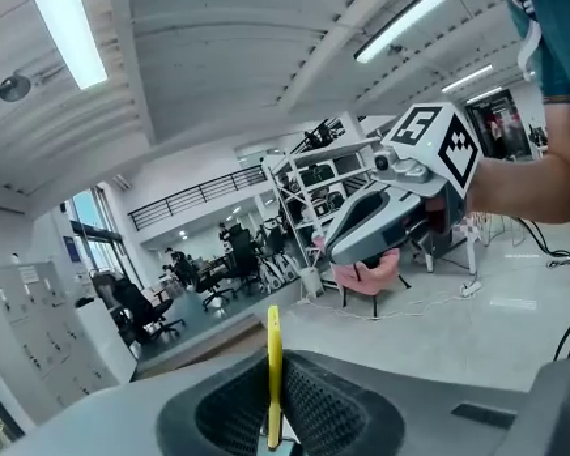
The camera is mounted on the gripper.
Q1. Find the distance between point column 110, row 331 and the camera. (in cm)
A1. The camera is 219.9 cm from point column 110, row 331.

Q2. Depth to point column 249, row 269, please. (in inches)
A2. Depth: 177.7 in.

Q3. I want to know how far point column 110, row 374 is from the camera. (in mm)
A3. It's roughly 1706 mm from the lens.

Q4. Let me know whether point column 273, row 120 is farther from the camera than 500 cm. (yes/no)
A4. no

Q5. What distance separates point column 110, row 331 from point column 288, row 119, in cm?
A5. My estimate is 536.0 cm.

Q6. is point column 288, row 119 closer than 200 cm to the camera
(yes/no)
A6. no

